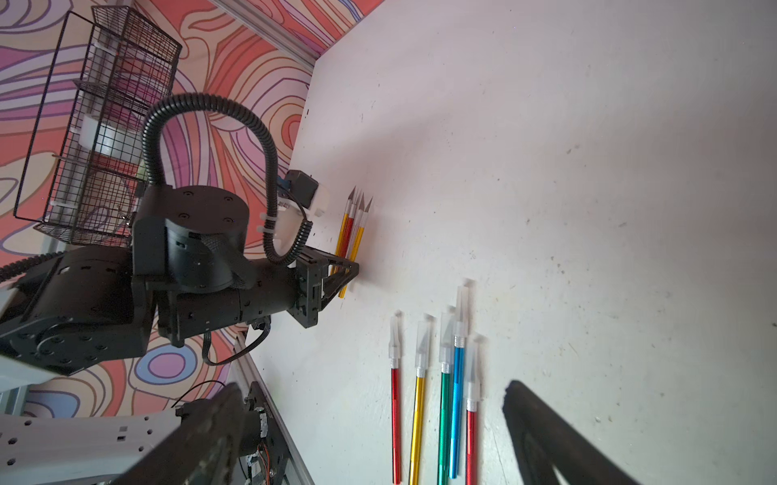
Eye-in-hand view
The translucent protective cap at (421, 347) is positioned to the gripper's right.
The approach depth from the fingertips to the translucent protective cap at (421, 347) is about 130 mm.
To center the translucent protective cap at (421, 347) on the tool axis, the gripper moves 42 mm to the right and 114 mm down.
